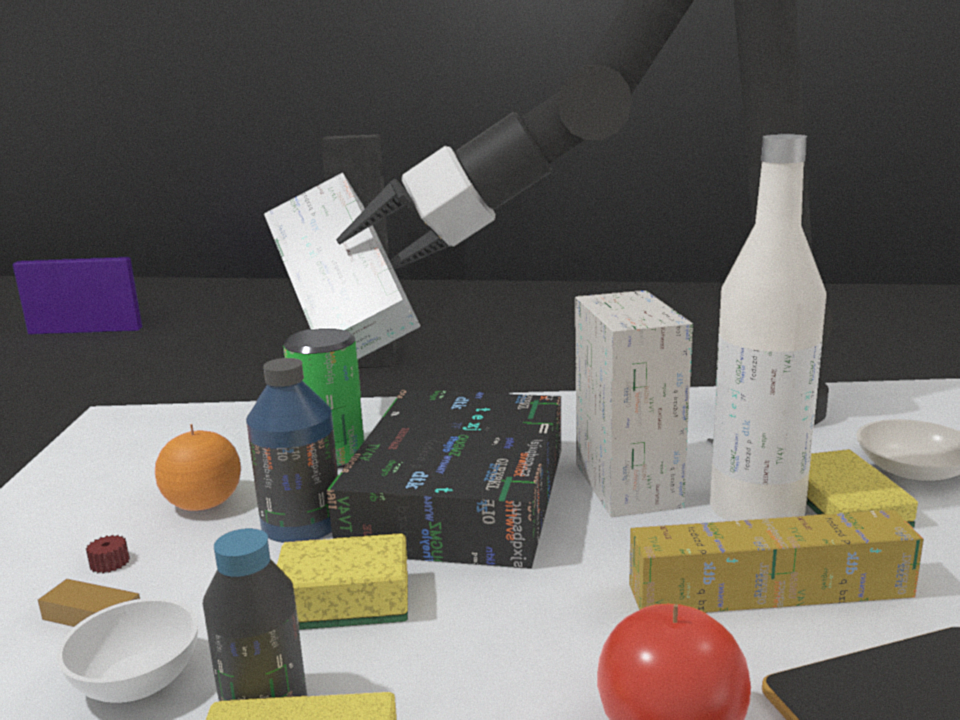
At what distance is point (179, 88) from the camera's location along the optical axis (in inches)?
158.52

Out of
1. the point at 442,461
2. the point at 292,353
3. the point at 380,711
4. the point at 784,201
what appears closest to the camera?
the point at 380,711

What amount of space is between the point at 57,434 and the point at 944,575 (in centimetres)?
249.0

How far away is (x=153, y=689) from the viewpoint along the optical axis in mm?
531

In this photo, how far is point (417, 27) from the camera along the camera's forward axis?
374.6cm

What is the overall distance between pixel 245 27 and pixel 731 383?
12.231ft

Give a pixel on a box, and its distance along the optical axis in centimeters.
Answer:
(454, 476), 68.5 centimeters

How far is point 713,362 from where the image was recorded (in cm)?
293.0

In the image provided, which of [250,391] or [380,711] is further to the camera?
[250,391]

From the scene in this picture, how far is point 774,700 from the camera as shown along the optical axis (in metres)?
0.52

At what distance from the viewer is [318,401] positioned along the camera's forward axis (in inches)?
27.70

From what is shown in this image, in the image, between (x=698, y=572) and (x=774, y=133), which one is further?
(x=774, y=133)

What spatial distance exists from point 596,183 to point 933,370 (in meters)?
1.60

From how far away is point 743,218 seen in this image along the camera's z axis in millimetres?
3765

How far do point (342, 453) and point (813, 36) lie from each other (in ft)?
10.87

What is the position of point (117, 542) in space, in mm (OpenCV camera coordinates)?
(-283, 142, 689)

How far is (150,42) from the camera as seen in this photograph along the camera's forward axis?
397.9 cm

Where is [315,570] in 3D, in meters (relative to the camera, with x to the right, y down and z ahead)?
(-0.113, 0.144, 0.607)
